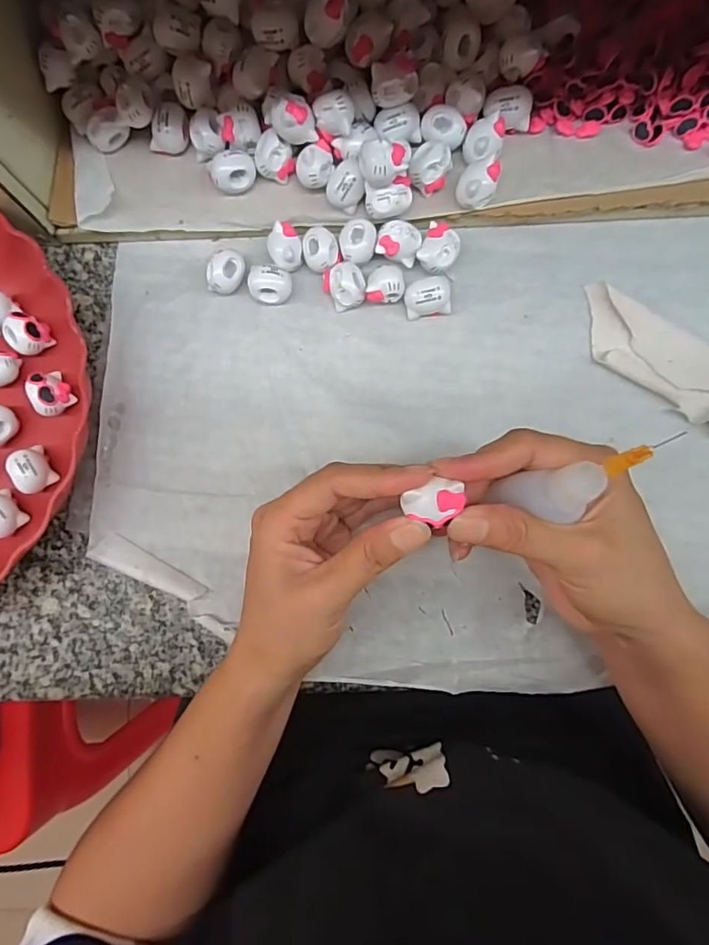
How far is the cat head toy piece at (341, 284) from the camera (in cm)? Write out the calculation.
Endpoints: (344, 261), (344, 311)
Physical span ≈ 2.9 cm
Apparent span = 311 − 261 = 50 px
Focal length ≈ 510 px
Depth = focal length × physical span / apparent span = 510 × 2.9 / 50 = 29.6 cm
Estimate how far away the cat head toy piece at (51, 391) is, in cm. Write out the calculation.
Endpoints: (36, 373), (61, 414)
Physical span ≈ 2.8 cm
Apparent span = √((61 − 36)² + (414 − 373)²) = 48 px
Depth = focal length × physical span / apparent span = 510 × 2.8 / 48 = 29.8 cm
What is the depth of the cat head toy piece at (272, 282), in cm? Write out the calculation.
Endpoints: (246, 285), (292, 285)
Physical span ≈ 2.7 cm
Apparent span = 292 − 246 = 46 px
Depth = focal length × physical span / apparent span = 510 × 2.7 / 46 = 29.9 cm
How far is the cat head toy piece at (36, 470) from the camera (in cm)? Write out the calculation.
Endpoints: (18, 449), (41, 491)
Physical span ≈ 2.8 cm
Apparent span = √((41 − 18)² + (491 − 449)²) = 48 px
Depth = focal length × physical span / apparent span = 510 × 2.8 / 48 = 29.8 cm
